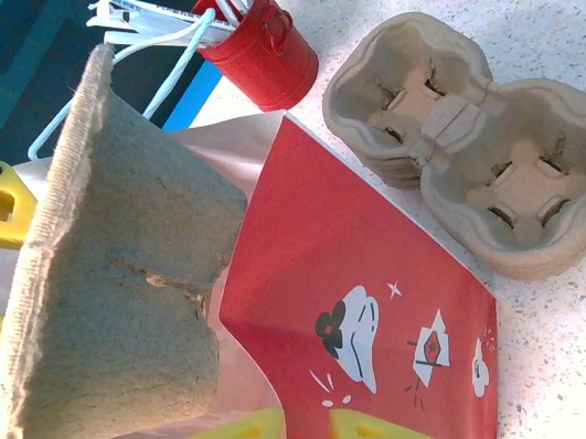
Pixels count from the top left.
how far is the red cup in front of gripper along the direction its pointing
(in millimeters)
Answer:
413 millimetres
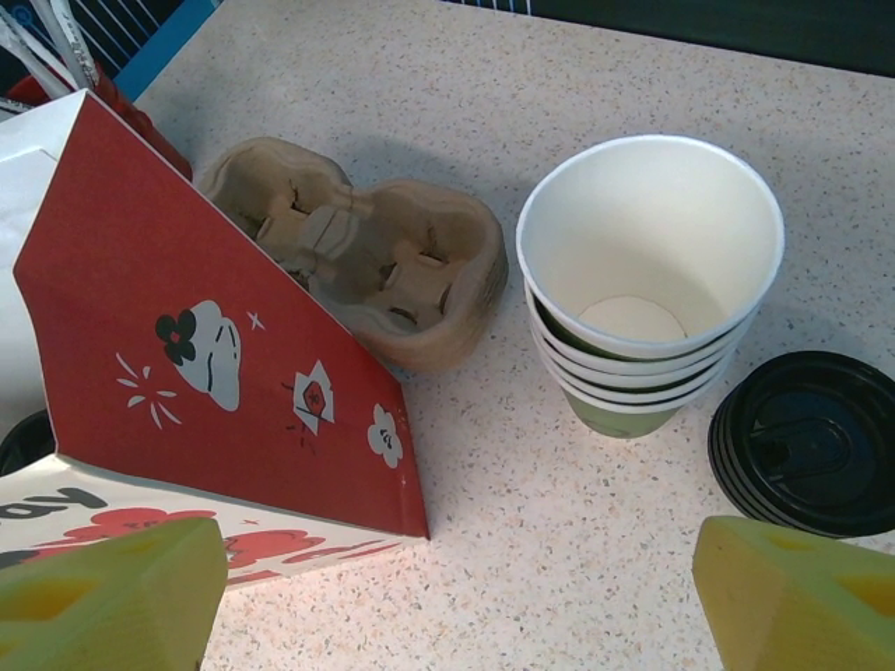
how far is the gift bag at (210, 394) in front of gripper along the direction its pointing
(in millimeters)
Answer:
75 millimetres
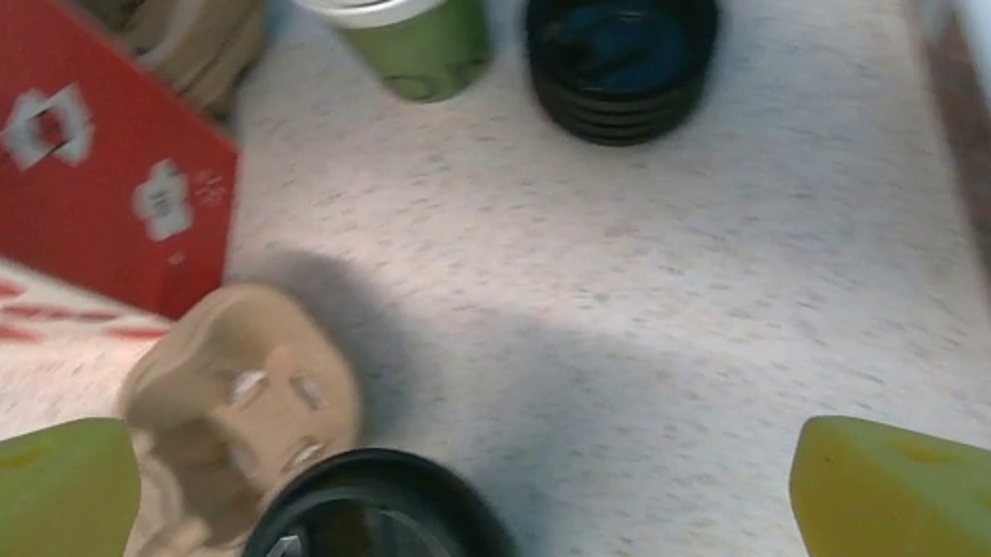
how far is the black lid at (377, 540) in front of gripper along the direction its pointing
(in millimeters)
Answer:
73 millimetres
